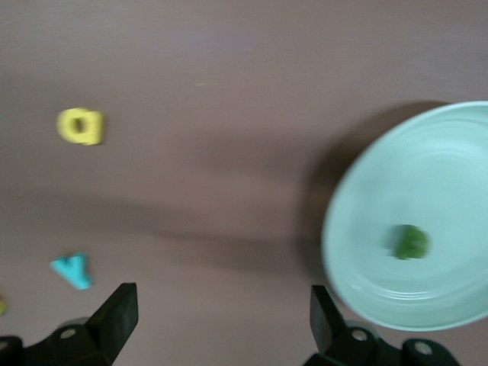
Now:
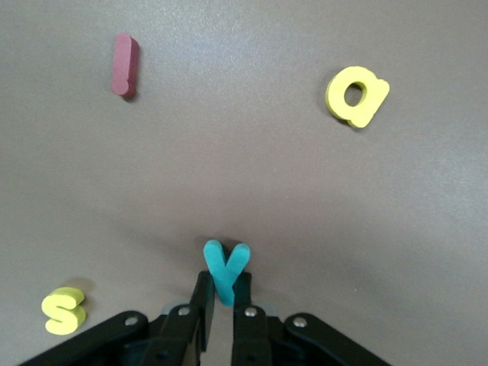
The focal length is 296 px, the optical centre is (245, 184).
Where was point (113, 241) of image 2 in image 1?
out of view
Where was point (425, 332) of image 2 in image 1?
[206, 247]
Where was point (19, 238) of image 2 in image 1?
out of view
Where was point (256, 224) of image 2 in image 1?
[71, 219]
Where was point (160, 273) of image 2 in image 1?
[32, 266]
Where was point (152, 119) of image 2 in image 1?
out of view
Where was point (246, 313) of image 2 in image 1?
on the gripper
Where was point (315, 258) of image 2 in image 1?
[117, 227]
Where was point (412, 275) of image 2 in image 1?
[180, 218]
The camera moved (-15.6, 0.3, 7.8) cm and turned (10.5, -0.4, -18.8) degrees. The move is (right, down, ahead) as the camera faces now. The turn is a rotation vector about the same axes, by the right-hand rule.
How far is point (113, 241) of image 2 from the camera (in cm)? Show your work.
In image 1: out of view, so can't triangulate
Estimated depth ≈ 16.2 cm
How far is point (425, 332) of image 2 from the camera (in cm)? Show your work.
In image 1: (206, 247)
Lens distortion: small
Without the rotation = (206, 247) rotated by (-10.5, 0.4, 18.8) degrees = (178, 289)
Shift in x = 178 - 425 = -247 px
Pixels from centre = 178 - 245 = -67 px
Depth = (focal length · move right - pixels from centre · move ahead) / shift = (296 · (-15.6) - (-67) · 7.8) / (-247) = (-4617.6 - (-522.6)) / (-247) = -4095 / (-247) = 16.6 cm
